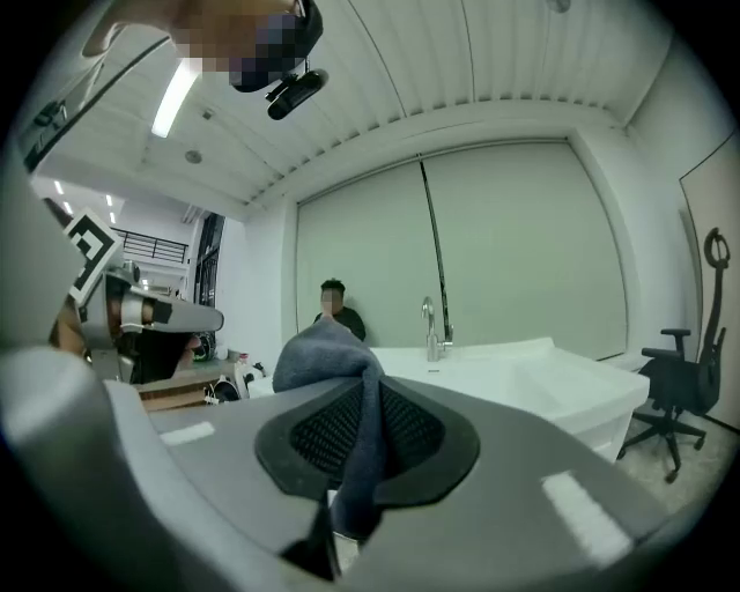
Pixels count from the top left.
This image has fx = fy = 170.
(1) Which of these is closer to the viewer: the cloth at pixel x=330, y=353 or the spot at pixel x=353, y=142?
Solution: cloth at pixel x=330, y=353
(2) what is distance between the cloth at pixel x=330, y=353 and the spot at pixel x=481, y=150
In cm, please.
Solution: 212
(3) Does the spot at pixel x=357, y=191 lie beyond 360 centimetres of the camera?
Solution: no
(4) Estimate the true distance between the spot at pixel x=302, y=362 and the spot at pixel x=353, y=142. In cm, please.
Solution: 226
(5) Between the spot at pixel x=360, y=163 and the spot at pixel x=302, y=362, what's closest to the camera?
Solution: spot at pixel x=302, y=362
